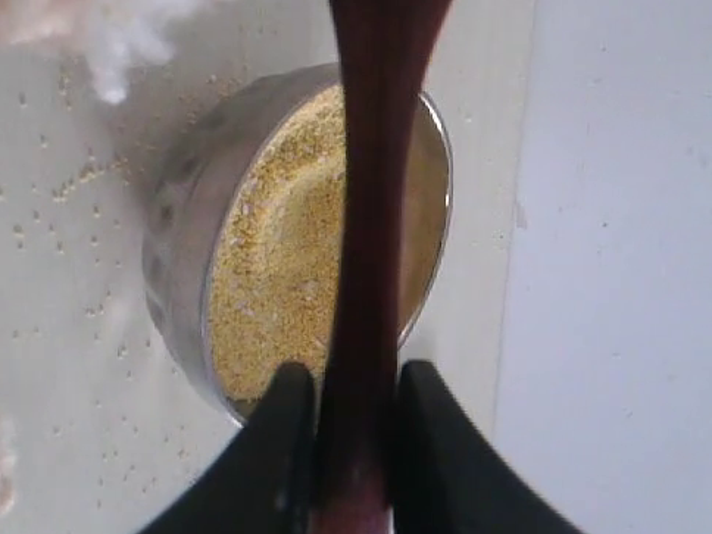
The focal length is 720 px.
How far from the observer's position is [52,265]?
0.799ft

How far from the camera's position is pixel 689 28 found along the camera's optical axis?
1.296ft

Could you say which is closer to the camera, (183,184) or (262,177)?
(183,184)

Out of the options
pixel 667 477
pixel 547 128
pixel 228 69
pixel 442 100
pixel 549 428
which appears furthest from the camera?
pixel 549 428

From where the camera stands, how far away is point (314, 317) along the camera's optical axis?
0.30 meters

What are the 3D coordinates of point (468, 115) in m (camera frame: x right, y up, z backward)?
(0.067, 0.091, -0.430)

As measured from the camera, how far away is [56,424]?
26.7 centimetres

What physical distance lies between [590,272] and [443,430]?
437 millimetres

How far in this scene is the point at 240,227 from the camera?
0.818 feet

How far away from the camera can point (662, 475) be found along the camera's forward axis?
20.88 inches

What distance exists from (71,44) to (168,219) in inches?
2.46

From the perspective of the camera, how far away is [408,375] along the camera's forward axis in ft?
0.36

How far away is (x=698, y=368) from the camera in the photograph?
47.6 centimetres

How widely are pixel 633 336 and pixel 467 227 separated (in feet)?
0.46

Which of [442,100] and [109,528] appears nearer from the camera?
[109,528]

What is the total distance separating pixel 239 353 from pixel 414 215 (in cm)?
9.4

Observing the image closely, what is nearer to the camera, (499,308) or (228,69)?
(228,69)

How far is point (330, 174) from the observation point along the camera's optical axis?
28.0 centimetres

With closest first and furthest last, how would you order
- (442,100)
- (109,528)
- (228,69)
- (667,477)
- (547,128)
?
(228,69), (109,528), (442,100), (547,128), (667,477)

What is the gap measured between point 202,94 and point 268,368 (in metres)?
0.11

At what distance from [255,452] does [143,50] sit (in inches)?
7.51

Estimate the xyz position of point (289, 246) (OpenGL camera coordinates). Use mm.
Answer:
(-26, 8, -278)

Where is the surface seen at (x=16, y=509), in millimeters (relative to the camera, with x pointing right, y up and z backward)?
(-120, -86, -266)
